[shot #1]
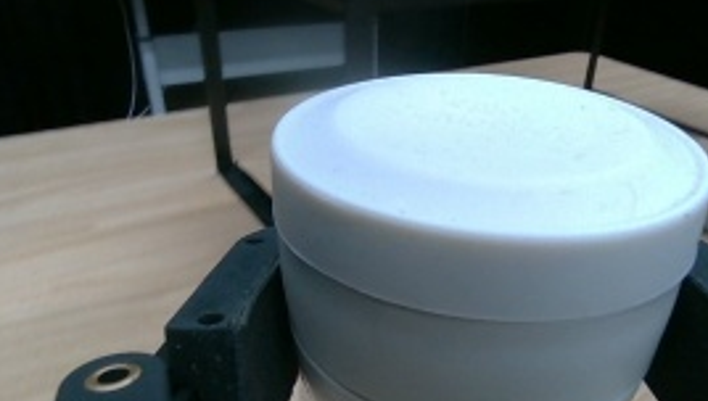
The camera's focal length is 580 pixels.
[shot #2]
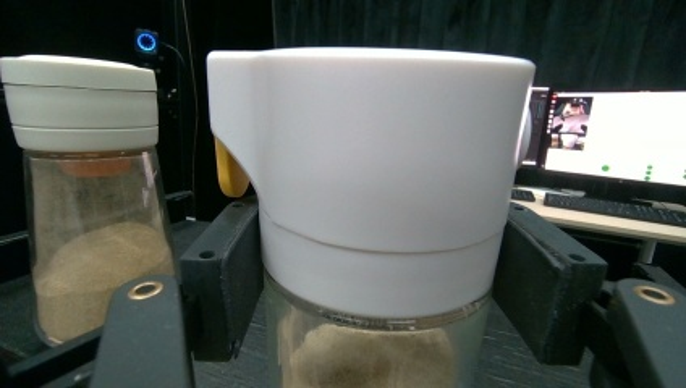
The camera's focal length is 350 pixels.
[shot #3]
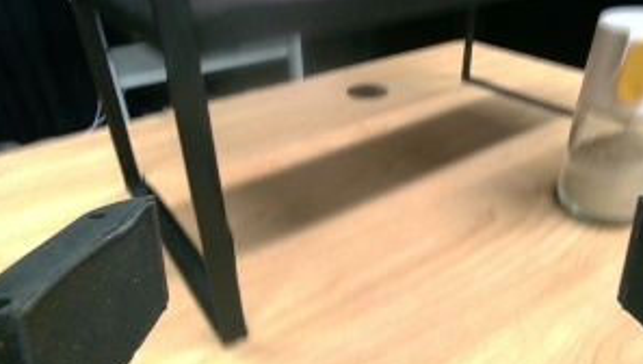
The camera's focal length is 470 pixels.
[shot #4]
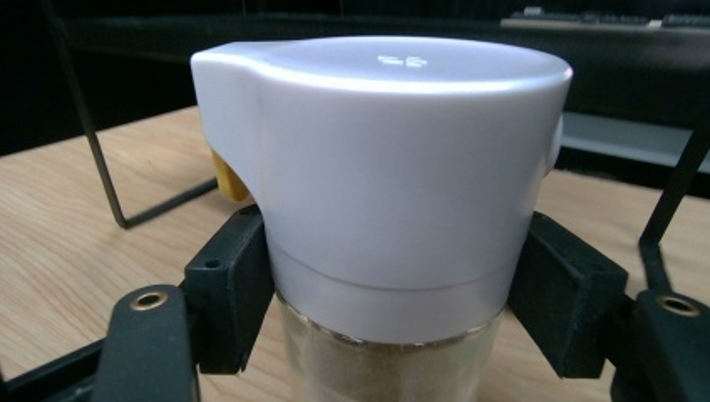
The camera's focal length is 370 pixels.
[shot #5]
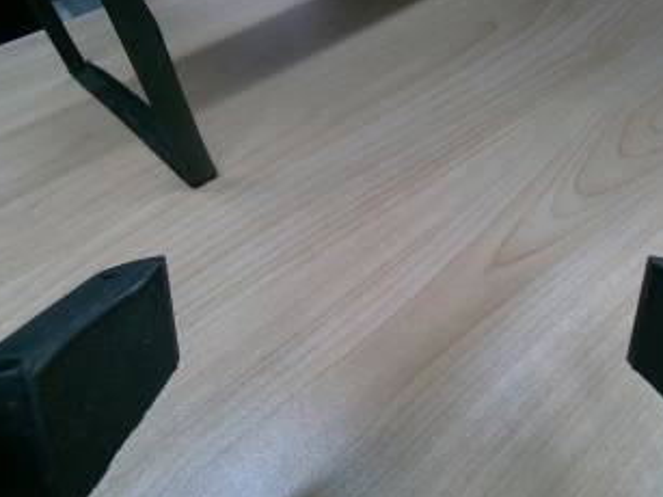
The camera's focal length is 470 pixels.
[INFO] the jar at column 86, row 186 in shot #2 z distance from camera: 13.5cm
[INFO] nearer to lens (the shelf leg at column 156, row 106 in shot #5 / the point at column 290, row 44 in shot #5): The shelf leg at column 156, row 106 in shot #5
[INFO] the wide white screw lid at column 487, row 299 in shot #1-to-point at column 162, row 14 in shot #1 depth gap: 162.9cm
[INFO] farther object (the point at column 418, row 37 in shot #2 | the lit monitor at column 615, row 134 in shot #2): The point at column 418, row 37 in shot #2
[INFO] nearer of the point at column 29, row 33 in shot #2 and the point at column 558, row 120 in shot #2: The point at column 29, row 33 in shot #2
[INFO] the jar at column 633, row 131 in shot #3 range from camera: 25.5cm
